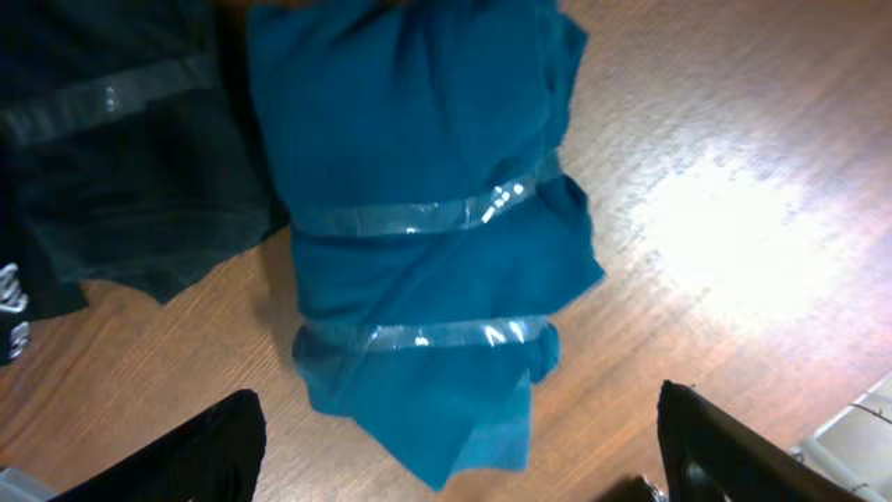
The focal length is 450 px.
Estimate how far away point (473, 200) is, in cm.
17.1
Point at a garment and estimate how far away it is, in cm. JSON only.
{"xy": [413, 95], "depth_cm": 15.1}
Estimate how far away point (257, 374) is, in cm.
26.8
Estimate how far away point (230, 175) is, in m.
0.20
